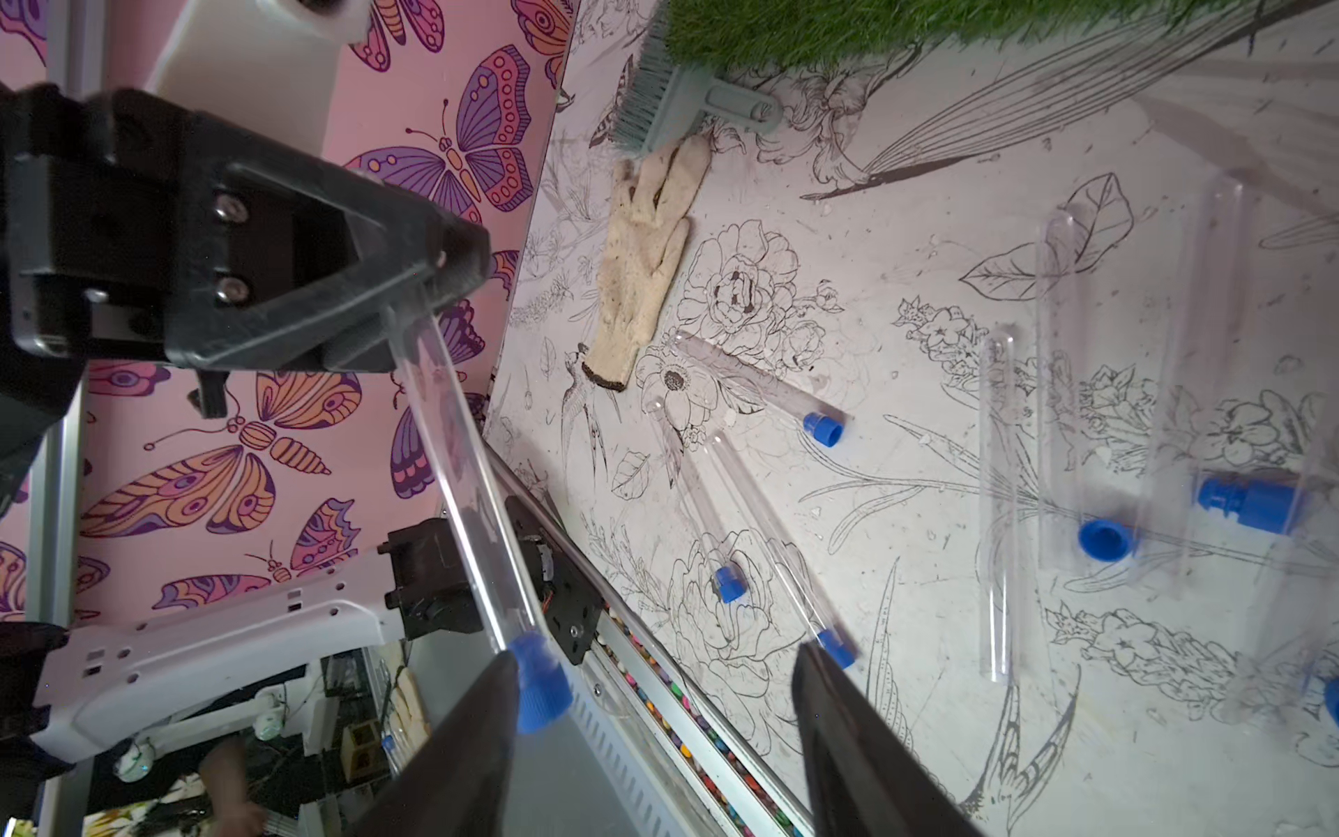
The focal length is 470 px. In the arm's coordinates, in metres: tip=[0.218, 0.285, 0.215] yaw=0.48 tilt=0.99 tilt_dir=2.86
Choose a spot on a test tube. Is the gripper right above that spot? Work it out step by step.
Test tube: pixel (811, 411)
Going straight down, the gripper lands at: (968, 568)
Gap right in the image ~ -0.078 m
Gap up in the image ~ 0.081 m
Image right, in the arm's axes = (cos(yaw), sin(yaw)) = (cos(0.48), sin(0.48)) = (0.887, 0.462)
Image up, in the arm's axes = (-sin(yaw), cos(yaw)) = (-0.462, 0.887)
Move = gap right * image right + gap up * image up = -0.078 * (0.887, 0.462) + 0.081 * (-0.462, 0.887) = (-0.107, 0.036) m
New position = tip + move = (0.218, 0.285) + (-0.107, 0.036) = (0.111, 0.321) m
Distance to move = sqrt((-0.107)**2 + 0.036**2) = 0.113 m
Lined up (within 0.02 m)? 0.113 >= 0.02, so no
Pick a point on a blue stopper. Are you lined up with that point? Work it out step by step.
Blue stopper: pixel (546, 690)
Going straight down, the gripper lands at: (968, 568)
Gap right in the image ~ -0.042 m
Gap up in the image ~ -0.013 m
Image right, in the arm's axes = (cos(yaw), sin(yaw)) = (cos(0.48), sin(0.48)) = (0.887, 0.462)
Image up, in the arm's axes = (-sin(yaw), cos(yaw)) = (-0.462, 0.887)
Move = gap right * image right + gap up * image up = -0.042 * (0.887, 0.462) + (-0.013) * (-0.462, 0.887) = (-0.031, -0.031) m
New position = tip + move = (0.218, 0.285) + (-0.031, -0.031) = (0.187, 0.254) m
Distance to move = sqrt((-0.031)**2 + (-0.031)**2) = 0.044 m
Lined up (within 0.02 m)? 0.044 >= 0.02, so no
